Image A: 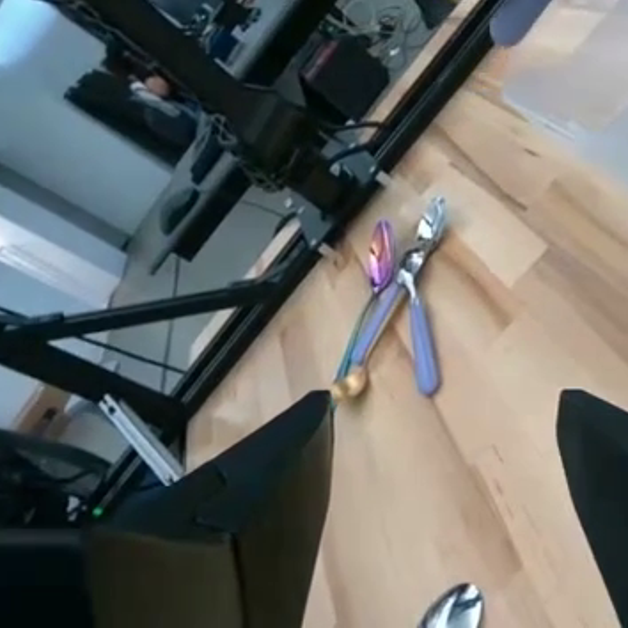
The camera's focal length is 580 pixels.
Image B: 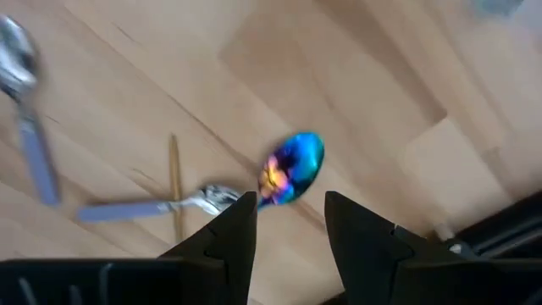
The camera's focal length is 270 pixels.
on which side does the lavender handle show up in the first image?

right

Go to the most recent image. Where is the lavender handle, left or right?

left

